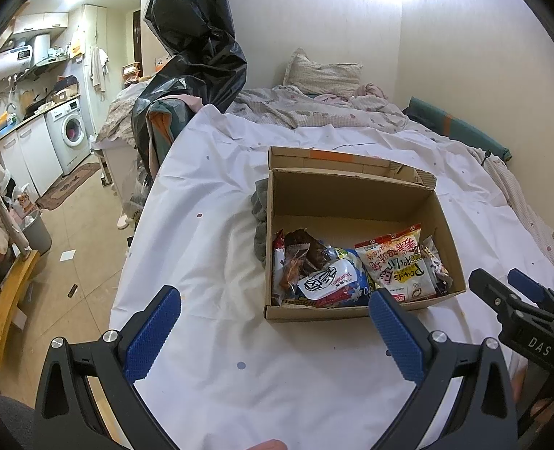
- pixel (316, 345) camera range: 25cm
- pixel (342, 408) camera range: 19cm
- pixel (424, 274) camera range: 24cm
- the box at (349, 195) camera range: 34cm
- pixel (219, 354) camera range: 24cm
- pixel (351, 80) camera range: 134cm
